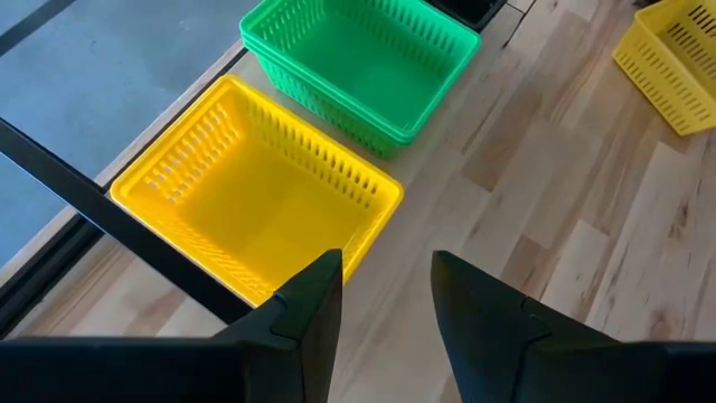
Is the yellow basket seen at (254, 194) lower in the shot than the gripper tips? No.
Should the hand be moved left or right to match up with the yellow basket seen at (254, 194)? The yellow basket seen at (254, 194)? left.
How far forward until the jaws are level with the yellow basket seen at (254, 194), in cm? 18 centimeters or so.
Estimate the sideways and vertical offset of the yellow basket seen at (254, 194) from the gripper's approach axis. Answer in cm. The gripper should go 10 centimeters to the left and 4 centimeters down.
